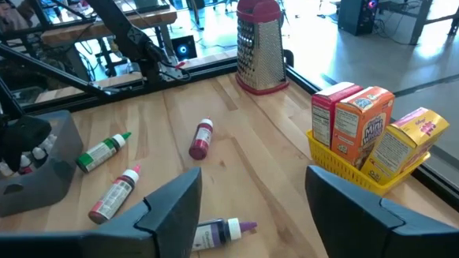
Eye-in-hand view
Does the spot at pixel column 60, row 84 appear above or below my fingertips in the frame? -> Above
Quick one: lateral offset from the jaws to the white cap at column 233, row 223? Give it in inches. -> Left by 0.5 in
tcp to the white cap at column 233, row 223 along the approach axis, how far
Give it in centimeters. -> Around 18.7 cm
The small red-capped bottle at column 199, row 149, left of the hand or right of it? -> Left
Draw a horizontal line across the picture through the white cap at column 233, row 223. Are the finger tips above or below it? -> Above
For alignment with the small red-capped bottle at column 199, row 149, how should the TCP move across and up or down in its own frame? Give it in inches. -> Left by 3.1 in, then down by 5.4 in
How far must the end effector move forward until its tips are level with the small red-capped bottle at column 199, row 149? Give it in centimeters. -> Around 34.4 cm
